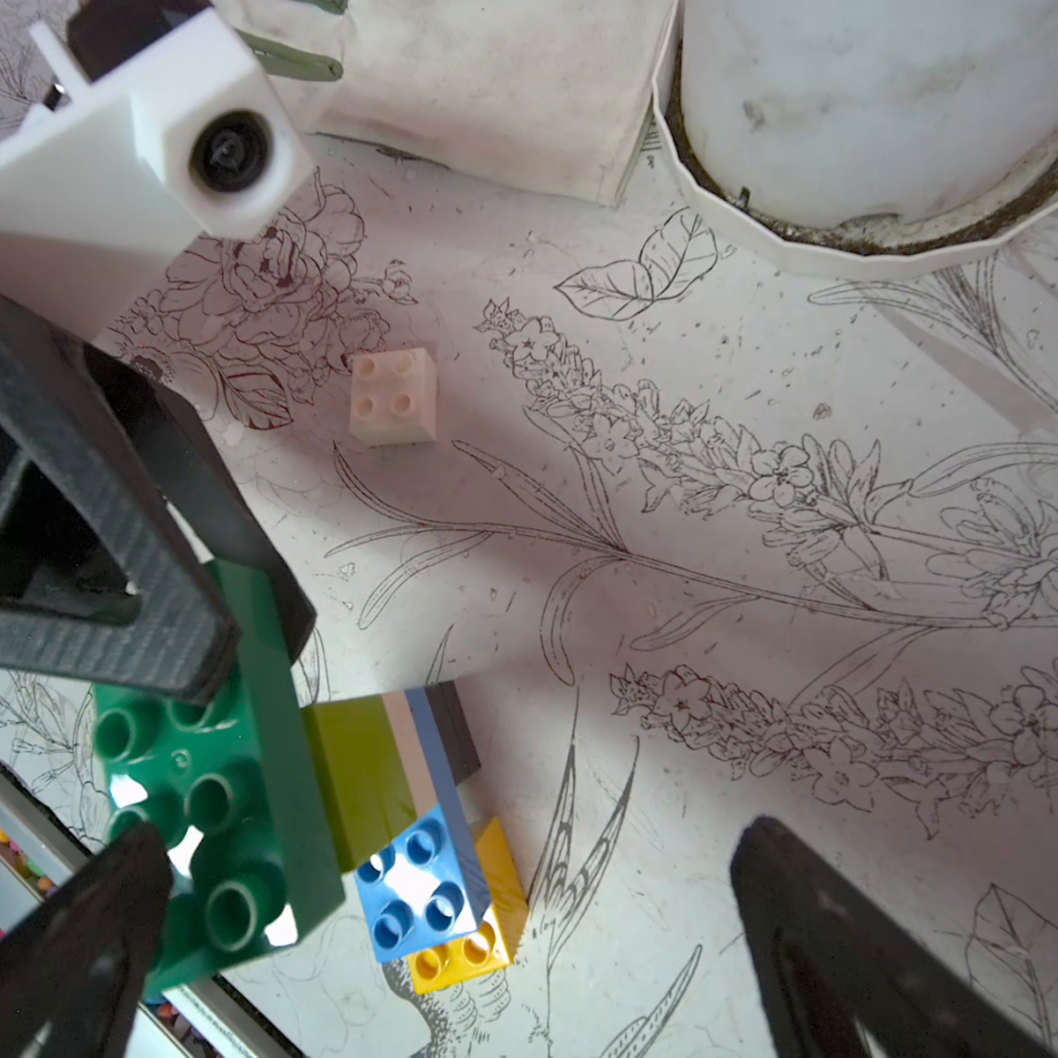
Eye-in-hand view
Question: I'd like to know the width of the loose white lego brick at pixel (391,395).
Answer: Just about 3.7 cm.

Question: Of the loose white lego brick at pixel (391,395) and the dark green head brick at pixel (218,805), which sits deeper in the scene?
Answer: The loose white lego brick.

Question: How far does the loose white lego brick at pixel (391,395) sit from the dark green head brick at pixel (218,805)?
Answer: approx 17.1 cm

